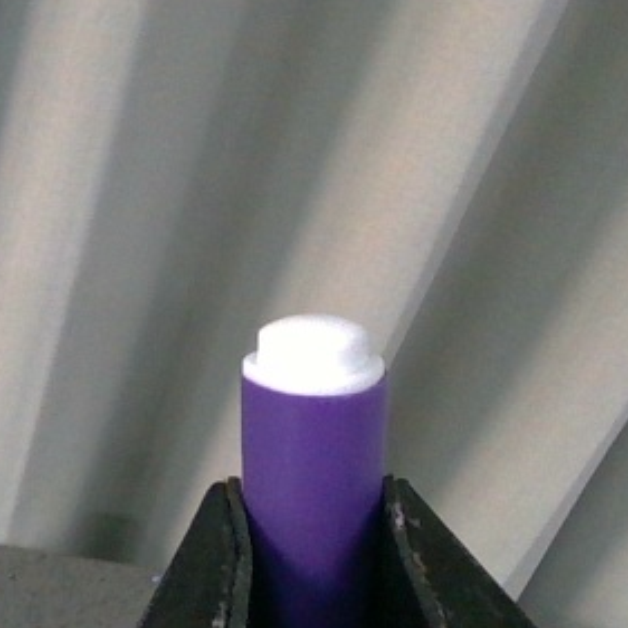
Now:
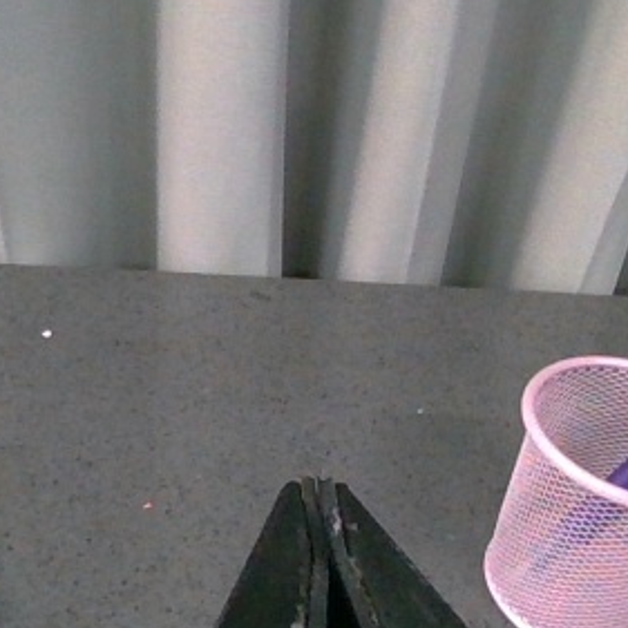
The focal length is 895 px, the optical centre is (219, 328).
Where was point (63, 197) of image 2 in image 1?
out of view
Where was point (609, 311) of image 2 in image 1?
hidden
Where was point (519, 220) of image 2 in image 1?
[182, 471]
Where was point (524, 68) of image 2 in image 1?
[207, 266]
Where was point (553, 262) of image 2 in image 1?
hidden
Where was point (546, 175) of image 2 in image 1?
[221, 420]
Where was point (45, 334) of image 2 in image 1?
out of view
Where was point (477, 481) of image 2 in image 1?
out of view
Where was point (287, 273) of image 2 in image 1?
out of view
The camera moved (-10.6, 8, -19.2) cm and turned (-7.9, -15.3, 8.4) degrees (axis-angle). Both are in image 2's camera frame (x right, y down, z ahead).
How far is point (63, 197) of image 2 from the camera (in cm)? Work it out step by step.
In image 1: out of view, so can't triangulate
Depth ≈ 61.4 cm
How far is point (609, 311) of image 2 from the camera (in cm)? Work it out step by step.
In image 1: hidden, so can't triangulate
Depth ≈ 61.5 cm
